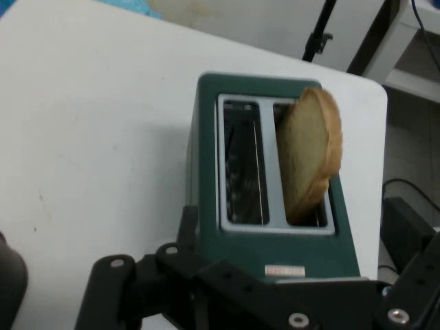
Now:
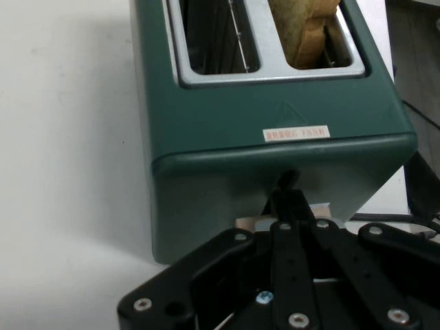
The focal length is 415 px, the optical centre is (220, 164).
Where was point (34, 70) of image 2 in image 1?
[114, 163]
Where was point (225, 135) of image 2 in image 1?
[242, 266]
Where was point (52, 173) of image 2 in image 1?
[118, 245]
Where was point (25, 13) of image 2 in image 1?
[112, 117]
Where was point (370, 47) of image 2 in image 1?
[341, 214]
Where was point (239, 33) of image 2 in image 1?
[261, 189]
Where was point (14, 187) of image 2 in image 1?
[91, 253]
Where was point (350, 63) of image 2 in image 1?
[326, 224]
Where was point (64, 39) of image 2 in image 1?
[138, 141]
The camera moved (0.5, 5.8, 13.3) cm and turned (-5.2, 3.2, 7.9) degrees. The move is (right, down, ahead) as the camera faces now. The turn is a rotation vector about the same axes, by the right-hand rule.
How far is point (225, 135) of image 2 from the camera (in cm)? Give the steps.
Match in image 1: (242, 266)
Lens distortion: small
Corrected for the turn = (242, 266) rotated by (5.2, -3.2, -7.9) degrees = (230, 224)
Shift in y = 224 − 135 = 89 px
Pixels from centre = 224 − 164 = 60 px
Depth = (focal length × move down − pixels from centre × move ahead) / shift = (415 × 5.8 − 60 × 13.3) / 89 = (2407 − 798) / 89 = 1609 / 89 = 18.1 cm
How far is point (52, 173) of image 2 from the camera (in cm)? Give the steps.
Match in image 1: (118, 245)
Lens distortion: small
Corrected for the turn = (118, 245) rotated by (5.2, -3.2, -7.9) degrees = (104, 222)
Shift in x = 104 − 52 = 52 px
Pixels from centre = 104 − 220 = -116 px
Depth = (focal length × move right − pixels from centre × move ahead) / shift = (415 × 0.5 − (-116) × 13.3) / 52 = (207.5 − (-1542.8)) / 52 = 1750.3 / 52 = 33.7 cm
